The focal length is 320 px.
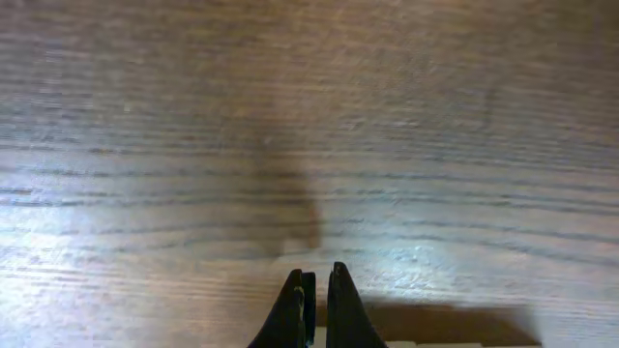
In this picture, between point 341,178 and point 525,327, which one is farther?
point 525,327

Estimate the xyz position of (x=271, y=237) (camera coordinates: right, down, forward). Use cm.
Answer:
(-1.3, 2.1, 10.4)

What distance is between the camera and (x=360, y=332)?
0.06 meters

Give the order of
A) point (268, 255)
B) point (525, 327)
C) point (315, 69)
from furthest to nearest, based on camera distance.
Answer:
point (525, 327)
point (268, 255)
point (315, 69)

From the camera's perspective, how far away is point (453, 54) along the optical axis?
8.7 centimetres

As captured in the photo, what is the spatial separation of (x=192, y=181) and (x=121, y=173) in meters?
0.02

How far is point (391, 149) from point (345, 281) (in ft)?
0.14

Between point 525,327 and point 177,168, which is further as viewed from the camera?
point 525,327

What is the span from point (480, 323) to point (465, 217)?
0.05 meters

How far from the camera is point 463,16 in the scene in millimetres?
83

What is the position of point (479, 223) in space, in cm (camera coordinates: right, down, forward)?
(5.9, 1.7, 10.8)

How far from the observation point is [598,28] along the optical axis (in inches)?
3.45

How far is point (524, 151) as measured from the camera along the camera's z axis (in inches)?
3.93

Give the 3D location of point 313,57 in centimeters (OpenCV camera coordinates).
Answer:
(0.1, -3.2, 8.4)

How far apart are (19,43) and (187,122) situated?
0.04 m

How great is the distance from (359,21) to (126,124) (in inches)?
2.72

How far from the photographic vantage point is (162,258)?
103mm

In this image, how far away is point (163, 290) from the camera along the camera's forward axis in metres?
0.11

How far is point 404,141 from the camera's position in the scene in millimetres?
95

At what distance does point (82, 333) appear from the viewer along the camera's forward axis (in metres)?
0.11

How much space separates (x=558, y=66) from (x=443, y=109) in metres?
0.04

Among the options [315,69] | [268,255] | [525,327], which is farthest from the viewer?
[525,327]

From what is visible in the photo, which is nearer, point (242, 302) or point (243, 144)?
point (243, 144)
